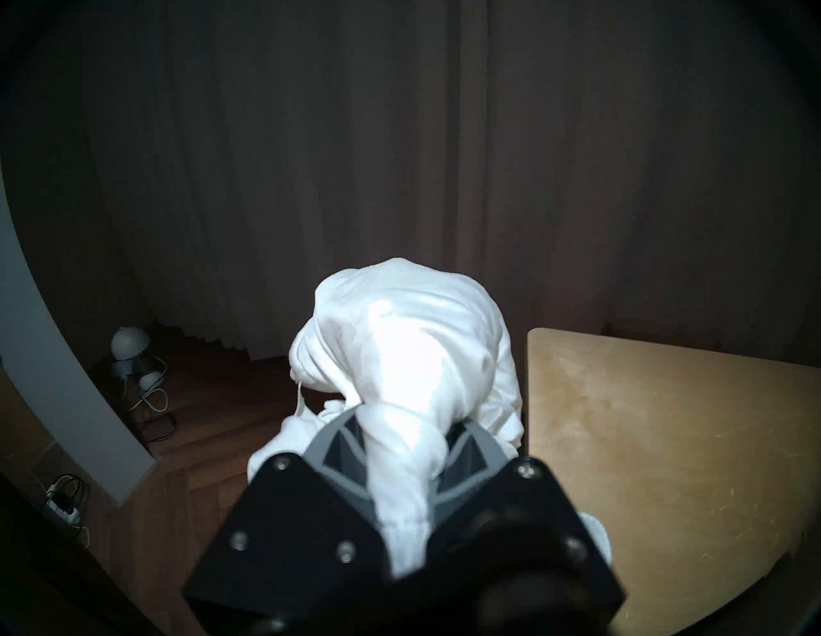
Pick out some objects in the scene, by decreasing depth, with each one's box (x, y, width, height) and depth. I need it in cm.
white lamp: [111, 327, 57, 86], 113.2 cm
dark curtain: [82, 0, 739, 375], 64.9 cm

